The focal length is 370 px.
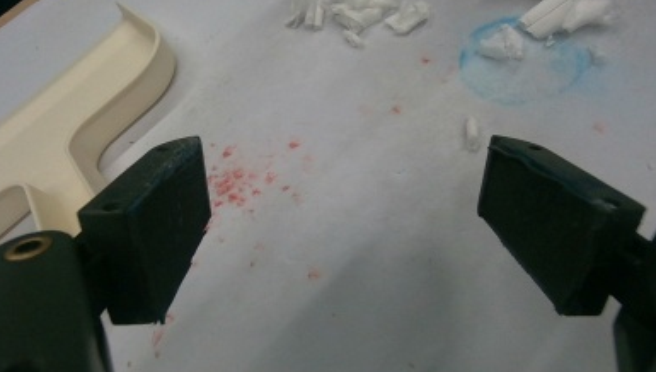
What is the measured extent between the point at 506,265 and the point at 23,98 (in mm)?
307

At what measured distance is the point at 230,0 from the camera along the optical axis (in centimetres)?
23.4

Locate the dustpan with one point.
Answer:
(67,123)

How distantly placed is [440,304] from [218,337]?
0.075 meters

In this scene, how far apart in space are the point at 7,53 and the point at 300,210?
0.308 metres

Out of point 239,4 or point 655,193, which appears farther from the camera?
point 239,4

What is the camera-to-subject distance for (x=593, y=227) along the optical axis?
6.8cm

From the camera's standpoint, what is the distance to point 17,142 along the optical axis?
220 mm

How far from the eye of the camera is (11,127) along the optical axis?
229 mm

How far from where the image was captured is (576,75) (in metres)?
0.138

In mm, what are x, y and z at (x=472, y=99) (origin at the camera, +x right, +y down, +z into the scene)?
(57, -34, 146)

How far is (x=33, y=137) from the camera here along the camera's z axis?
0.714ft

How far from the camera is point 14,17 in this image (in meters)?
0.332

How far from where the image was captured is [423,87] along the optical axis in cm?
15.6

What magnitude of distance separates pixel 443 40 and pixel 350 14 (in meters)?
0.053

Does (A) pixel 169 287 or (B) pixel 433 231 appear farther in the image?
(B) pixel 433 231

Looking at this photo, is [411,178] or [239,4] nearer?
[411,178]

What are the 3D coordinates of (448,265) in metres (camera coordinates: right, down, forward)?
(0.039, 0.025, 0.119)
